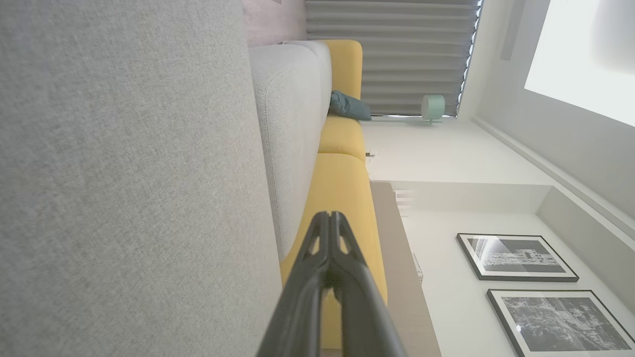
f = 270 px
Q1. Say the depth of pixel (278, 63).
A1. 78 cm.

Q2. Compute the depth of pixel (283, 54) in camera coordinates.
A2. 97 cm.

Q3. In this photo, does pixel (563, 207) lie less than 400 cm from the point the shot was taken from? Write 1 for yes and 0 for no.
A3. 1

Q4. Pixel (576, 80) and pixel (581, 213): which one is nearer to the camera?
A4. Pixel (581, 213).

